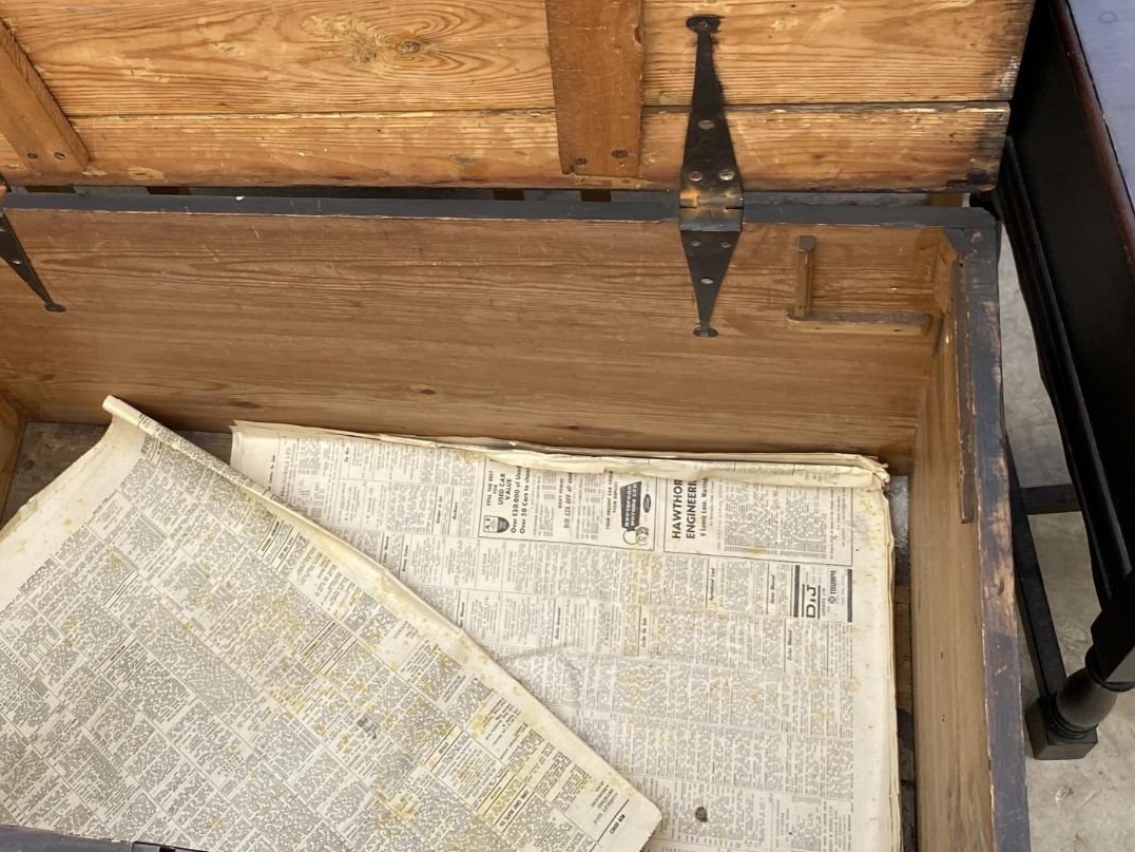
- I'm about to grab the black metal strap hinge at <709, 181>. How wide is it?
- 3.8 cm.
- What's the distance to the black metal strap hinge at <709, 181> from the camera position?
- 136.0 cm.
